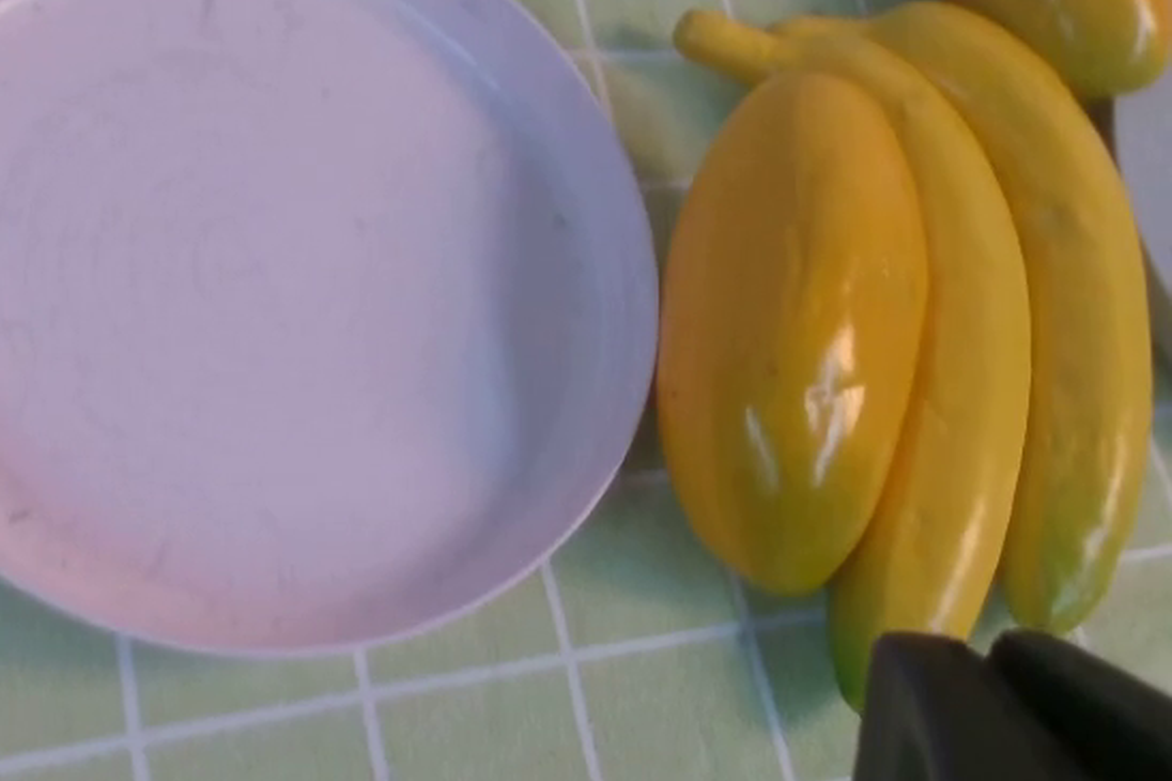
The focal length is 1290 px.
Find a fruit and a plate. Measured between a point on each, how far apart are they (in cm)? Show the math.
Fruit: at (794, 283), depth ≈ 28.1 cm
Plate: at (234, 287), depth ≈ 29.8 cm
Offset in the image plane ≈ 12.5 cm
Depth offset = 29.8 - 28.1 = 1.7 cm
Total distance = √(offset in the image plane² + depth offset²) = √(12.5² + 1.7²) = 12.6 cm
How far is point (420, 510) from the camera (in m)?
0.29
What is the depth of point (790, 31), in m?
0.36
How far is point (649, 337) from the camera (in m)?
0.31
